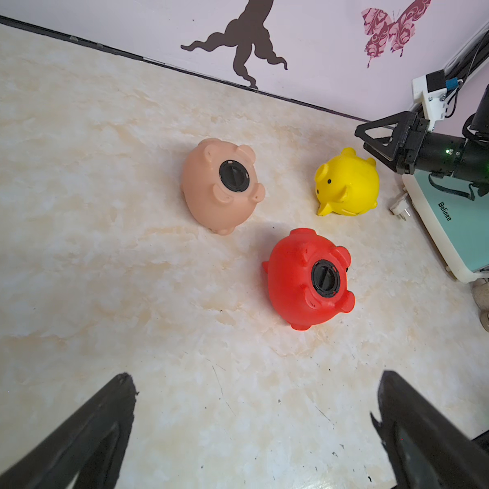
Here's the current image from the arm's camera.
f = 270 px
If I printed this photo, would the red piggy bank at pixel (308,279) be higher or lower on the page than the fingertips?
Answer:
higher
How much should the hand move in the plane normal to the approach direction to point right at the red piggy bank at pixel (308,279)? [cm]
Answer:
6.5 cm to the right / 10.1 cm down
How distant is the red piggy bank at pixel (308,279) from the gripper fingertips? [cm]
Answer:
23.4 cm
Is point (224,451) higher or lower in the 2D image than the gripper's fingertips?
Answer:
lower
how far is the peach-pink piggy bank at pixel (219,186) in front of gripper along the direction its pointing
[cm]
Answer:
26.3 cm
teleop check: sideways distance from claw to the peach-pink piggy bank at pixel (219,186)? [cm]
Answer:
4.1 cm to the left
